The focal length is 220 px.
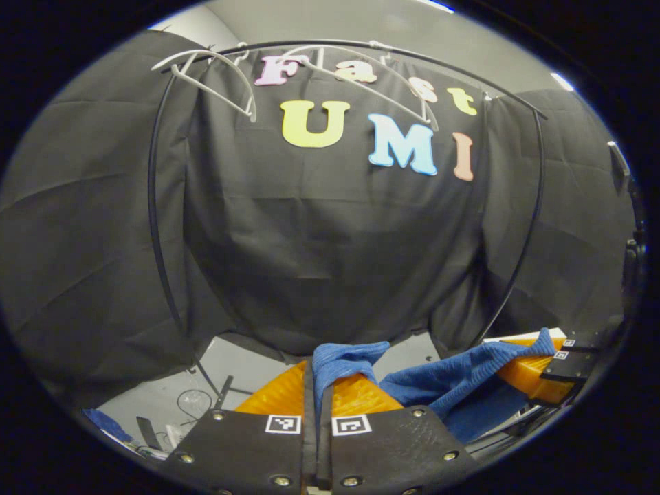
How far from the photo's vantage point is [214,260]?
3.410 ft

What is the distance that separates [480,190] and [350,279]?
0.86m

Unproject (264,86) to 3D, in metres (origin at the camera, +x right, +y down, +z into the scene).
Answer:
(-0.307, -0.927, 0.789)

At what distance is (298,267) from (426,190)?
71.3cm

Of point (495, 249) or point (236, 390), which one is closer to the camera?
point (495, 249)

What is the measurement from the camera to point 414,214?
94.1cm

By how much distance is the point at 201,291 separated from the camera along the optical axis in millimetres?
1130

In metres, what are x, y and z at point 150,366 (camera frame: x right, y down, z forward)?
(-1.025, 0.798, 0.763)

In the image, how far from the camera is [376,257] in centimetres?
100.1

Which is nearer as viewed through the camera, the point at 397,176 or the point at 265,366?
the point at 397,176

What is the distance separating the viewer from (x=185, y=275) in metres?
1.04

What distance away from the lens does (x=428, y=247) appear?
3.367ft

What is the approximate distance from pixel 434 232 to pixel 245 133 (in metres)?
1.05

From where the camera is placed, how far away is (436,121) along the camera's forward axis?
2.604 feet

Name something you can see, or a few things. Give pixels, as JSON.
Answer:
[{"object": "blue ribbed garment", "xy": [456, 377]}, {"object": "black rail", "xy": [422, 57]}]

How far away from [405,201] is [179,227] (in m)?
1.14

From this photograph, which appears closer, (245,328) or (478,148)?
(478,148)

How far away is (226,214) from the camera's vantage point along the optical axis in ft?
3.15
